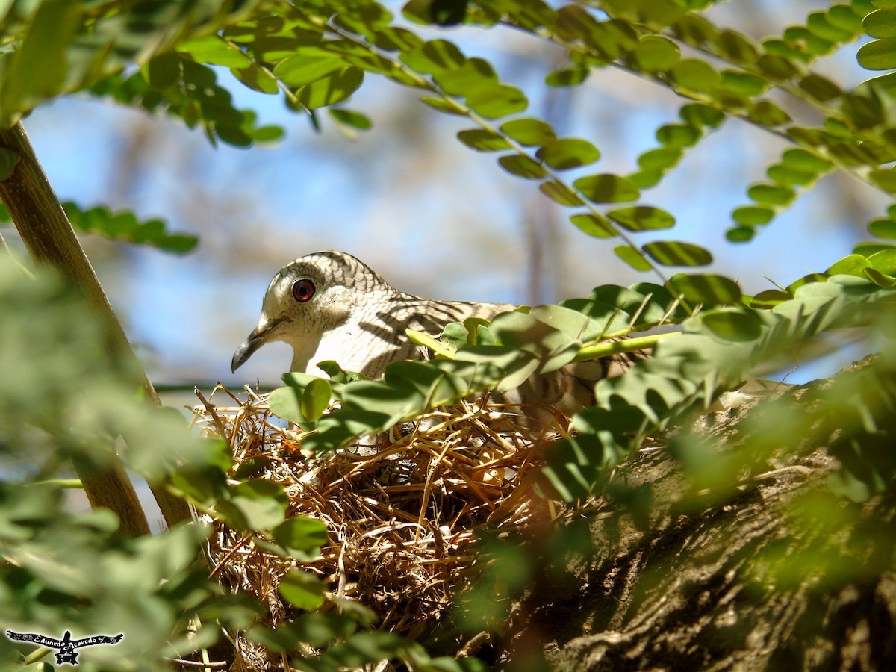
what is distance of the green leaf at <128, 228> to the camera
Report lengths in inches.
15.3 inches.
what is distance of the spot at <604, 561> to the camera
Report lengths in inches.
11.8 inches.
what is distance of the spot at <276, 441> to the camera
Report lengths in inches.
14.0 inches.
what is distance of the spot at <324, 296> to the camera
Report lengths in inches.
18.5 inches.
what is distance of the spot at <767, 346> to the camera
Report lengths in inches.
9.6 inches.
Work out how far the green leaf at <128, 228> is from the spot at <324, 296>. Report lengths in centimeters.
Roughly 9.8 centimeters in a straight line.
